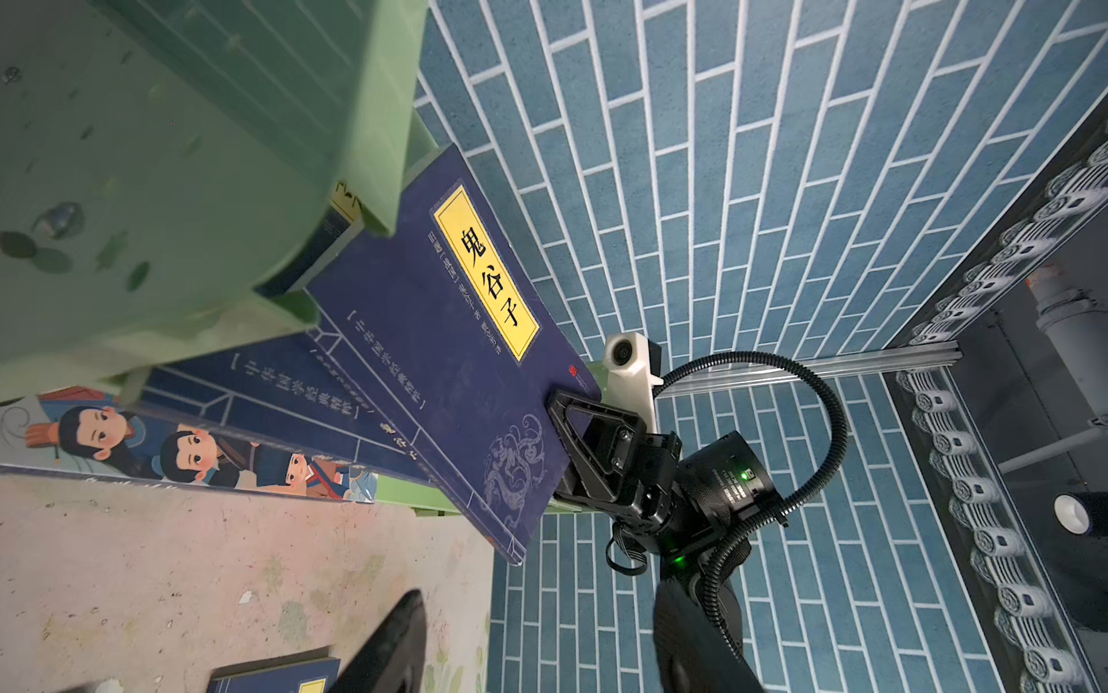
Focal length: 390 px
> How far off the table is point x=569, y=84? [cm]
34.6 centimetres
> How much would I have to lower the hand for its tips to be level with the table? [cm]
36.9 centimetres
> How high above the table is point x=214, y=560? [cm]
0.0 centimetres
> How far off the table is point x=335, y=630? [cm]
0.0 centimetres
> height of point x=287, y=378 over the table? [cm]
28.9 centimetres
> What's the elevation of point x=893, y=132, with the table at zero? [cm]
65.2 centimetres
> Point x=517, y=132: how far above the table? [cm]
28.1 centimetres
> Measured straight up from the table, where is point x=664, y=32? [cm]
43.5 centimetres
